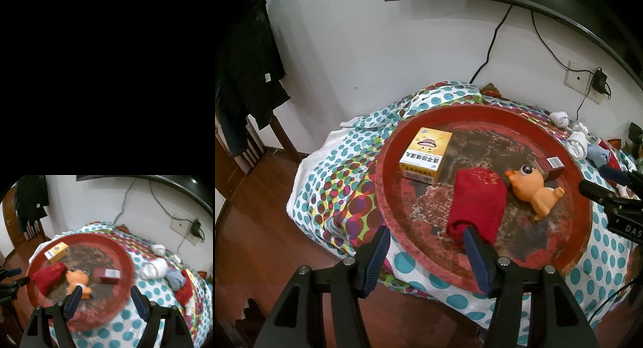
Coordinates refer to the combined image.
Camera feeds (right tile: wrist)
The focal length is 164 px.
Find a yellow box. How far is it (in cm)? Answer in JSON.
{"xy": [426, 155], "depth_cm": 21.1}
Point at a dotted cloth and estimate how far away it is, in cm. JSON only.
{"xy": [335, 187], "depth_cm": 34.8}
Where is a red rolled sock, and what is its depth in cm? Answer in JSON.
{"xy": [479, 201], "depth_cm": 14.6}
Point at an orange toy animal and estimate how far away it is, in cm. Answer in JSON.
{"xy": [533, 190], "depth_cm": 16.6}
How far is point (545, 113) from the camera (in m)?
0.361
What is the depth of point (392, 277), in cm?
23.1
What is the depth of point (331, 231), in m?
0.268
